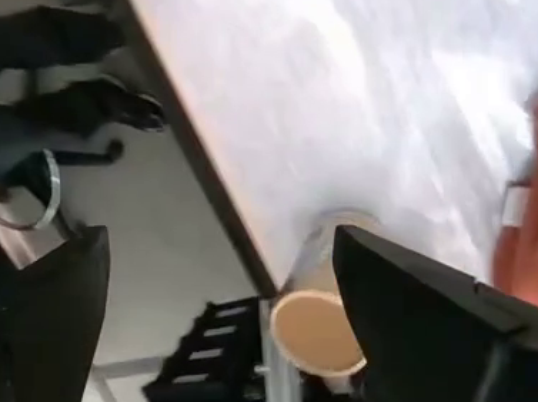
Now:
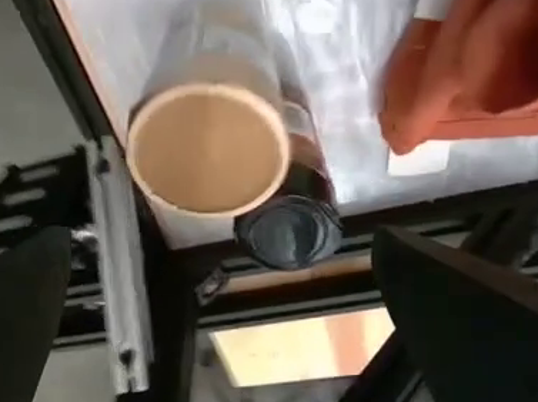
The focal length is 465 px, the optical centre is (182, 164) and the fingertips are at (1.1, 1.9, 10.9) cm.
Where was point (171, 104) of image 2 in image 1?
[296, 301]
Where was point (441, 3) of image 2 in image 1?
[519, 214]
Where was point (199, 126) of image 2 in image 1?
[315, 315]
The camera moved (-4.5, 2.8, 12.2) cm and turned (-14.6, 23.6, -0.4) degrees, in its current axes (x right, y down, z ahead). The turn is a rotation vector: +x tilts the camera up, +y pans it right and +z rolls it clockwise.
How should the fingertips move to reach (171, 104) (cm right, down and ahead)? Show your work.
In image 1: (296, 301)
Lens distortion: small
Corrected for the turn = (296, 301) rotated by (14.6, -23.6, 0.4) degrees = (99, 176)
Shift in x = 99 - 171 = -72 px
Pixels from centre = 99 - 182 = -83 px
Depth = (focal length · move right - pixels from centre · move ahead) / shift = (465 · (-4.5) - (-83) · 12.2) / (-72) = (-2092.5 - (-1012.6)) / (-72) = -1079.9 / (-72) = 15.0 cm
Right of the camera = (x - centre x) · depth / focal length = (171 - 182) · 15.0 / 465 = -0.4 cm
Down from the camera = (y - centre y) · depth / focal length = (104 - 164) · 15.0 / 465 = -1.9 cm
Offset = (right, down, depth) - fingertips = (-0.4, -1.9, 15.0) - (1.1, 1.9, 10.9) = (-1.5, -3.8, 4.1) cm
Between the fingers? no
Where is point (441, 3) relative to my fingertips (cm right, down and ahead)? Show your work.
In image 1: (519, 214)
Lens distortion: small
Corrected for the turn = (519, 214) rotated by (14.6, -23.6, 0.4) degrees = (284, 96)
Shift in x = 284 - 441 = -157 px
Pixels from centre = 284 - 182 = 102 px
Depth = (focal length · move right - pixels from centre · move ahead) / shift = (465 · (-4.5) - 102 · 12.2) / (-157) = (-2092.5 - 1244.4) / (-157) = -3336.9 / (-157) = 21.3 cm
Right of the camera = (x - centre x) · depth / focal length = (441 - 182) · 21.3 / 465 = 11.9 cm
Down from the camera = (y - centre y) · depth / focal length = (3 - 164) · 21.3 / 465 = -7.4 cm
Offset = (right, down, depth) - fingertips = (11.9, -7.4, 21.3) - (1.1, 1.9, 10.9) = (10.8, -9.3, 10.4) cm
Between the fingers? no
